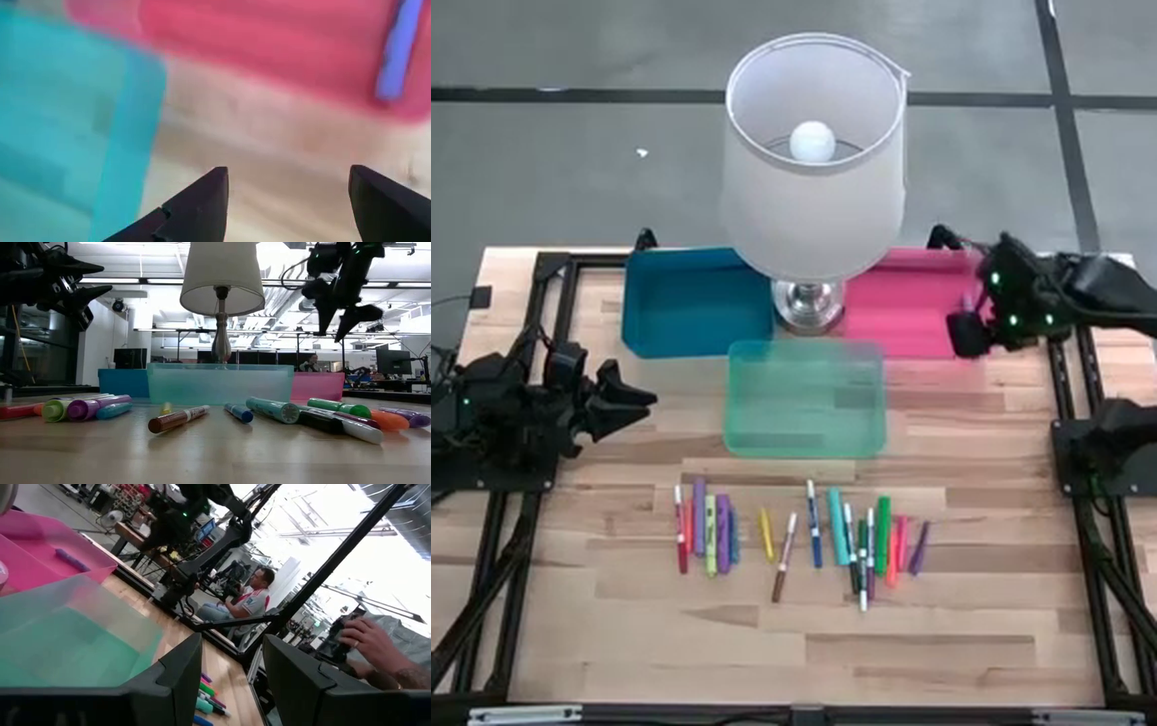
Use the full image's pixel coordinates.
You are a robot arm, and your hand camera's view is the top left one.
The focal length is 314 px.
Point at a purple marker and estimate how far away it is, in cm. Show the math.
Pixel: (402, 29)
Edges: (394, 22), (417, 27)
Size in pixels = sqrt((417 - 394)^2 + (27 - 22)^2) = 24 px
True size: about 1.6 cm
Depth = focal length * true size / size in pixels = 314 * 1.6 / 24 = 20.9 cm
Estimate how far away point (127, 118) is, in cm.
28.7
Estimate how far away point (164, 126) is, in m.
0.279
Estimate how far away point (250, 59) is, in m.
0.257
